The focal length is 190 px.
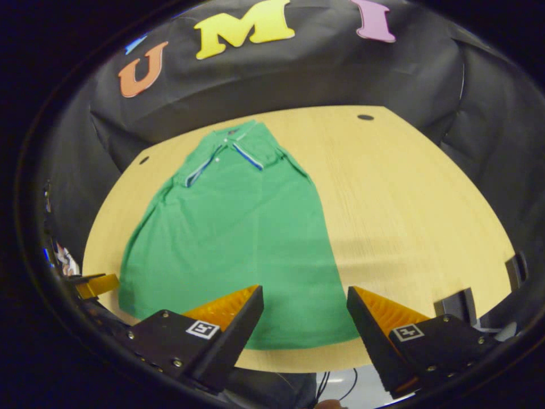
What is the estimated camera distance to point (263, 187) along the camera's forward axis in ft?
1.01

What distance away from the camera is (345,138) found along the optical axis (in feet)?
1.25

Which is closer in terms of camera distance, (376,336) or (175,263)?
(376,336)

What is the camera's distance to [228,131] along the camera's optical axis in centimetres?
52.3

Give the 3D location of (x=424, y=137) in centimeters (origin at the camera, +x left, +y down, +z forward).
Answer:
(-40.9, -22.4, 33.9)

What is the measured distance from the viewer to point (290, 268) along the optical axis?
20.2 cm

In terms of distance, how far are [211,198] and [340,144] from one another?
0.979 feet

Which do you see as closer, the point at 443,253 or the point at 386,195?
the point at 443,253

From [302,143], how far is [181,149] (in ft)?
1.43

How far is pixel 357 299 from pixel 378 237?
123mm

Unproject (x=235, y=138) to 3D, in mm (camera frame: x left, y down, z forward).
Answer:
(110, -210, 479)

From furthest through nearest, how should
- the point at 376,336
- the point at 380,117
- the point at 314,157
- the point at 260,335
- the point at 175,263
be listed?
the point at 380,117, the point at 314,157, the point at 175,263, the point at 260,335, the point at 376,336

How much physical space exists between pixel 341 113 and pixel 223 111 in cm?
43.1

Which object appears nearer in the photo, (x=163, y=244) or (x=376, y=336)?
(x=376, y=336)

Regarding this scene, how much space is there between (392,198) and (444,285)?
0.17 meters

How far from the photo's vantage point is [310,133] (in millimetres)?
427

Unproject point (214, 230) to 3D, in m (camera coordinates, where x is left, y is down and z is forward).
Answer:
(0.090, 0.043, 0.265)

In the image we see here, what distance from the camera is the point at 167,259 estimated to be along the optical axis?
0.794 feet

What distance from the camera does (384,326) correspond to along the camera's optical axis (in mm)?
65

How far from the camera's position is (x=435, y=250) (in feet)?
0.53

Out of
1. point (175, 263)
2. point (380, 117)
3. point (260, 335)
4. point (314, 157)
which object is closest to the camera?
point (260, 335)

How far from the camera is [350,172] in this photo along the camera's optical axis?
295mm

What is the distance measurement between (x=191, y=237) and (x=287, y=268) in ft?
0.53
